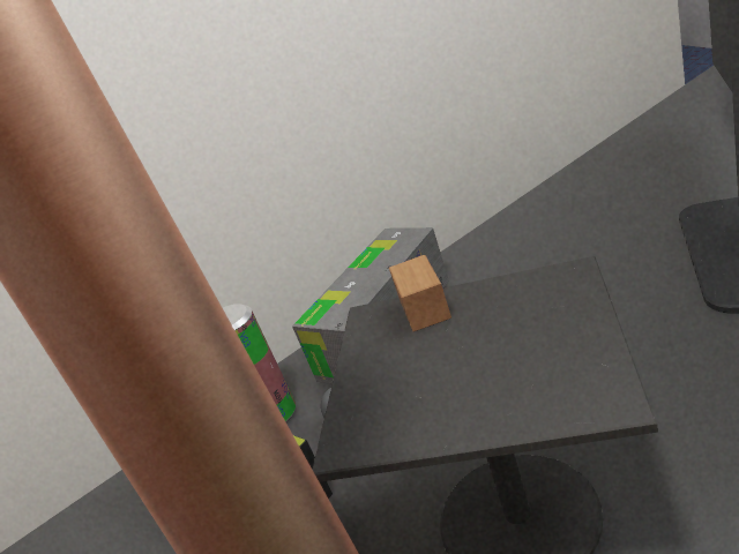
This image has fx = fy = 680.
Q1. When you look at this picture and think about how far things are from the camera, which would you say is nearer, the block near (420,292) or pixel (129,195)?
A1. Pixel (129,195)

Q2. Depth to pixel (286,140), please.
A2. 44.0 inches

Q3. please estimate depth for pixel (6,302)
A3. 36.6 inches

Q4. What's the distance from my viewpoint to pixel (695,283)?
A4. 27.9 inches

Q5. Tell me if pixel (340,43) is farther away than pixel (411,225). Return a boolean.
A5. False

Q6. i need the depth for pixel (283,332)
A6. 47.3 inches

